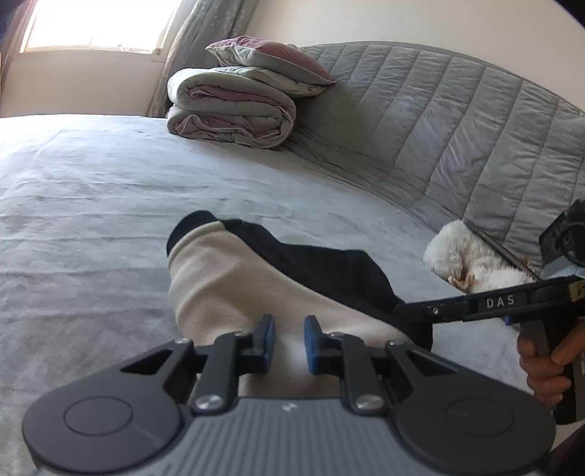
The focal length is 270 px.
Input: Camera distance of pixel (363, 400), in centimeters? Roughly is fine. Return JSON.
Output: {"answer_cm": 6}
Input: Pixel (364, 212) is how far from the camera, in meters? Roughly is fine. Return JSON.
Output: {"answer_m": 0.61}
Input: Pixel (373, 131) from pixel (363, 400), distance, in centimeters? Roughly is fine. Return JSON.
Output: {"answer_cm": 96}
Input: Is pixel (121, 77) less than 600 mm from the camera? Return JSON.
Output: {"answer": false}
